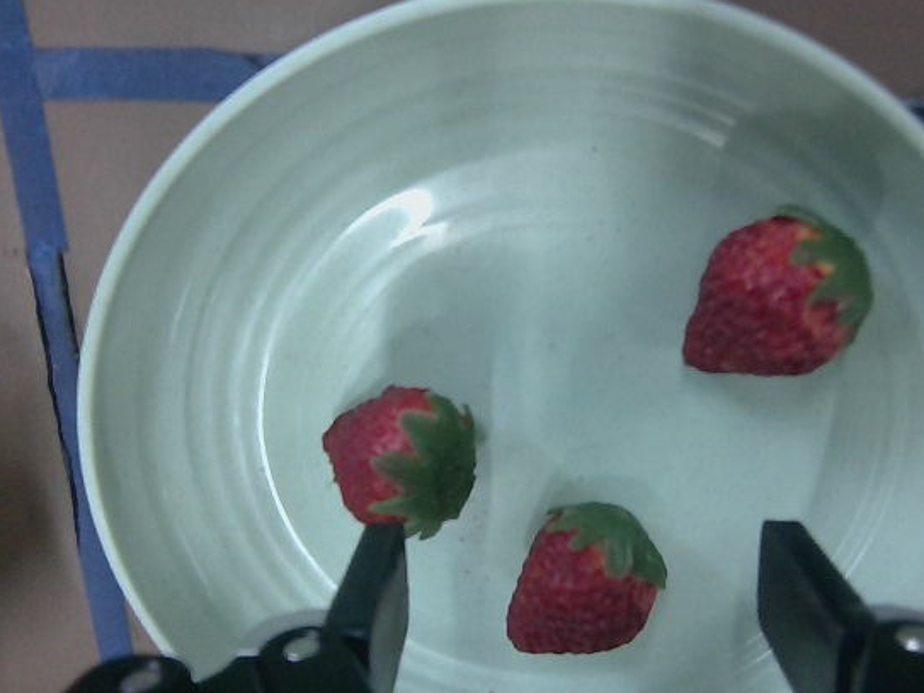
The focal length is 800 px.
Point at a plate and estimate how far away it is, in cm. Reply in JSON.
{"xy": [472, 198], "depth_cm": 16.2}
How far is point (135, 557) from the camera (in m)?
0.179
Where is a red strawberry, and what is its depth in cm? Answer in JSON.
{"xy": [593, 572], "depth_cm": 17.4}
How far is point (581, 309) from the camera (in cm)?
17.2
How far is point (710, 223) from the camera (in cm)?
16.2
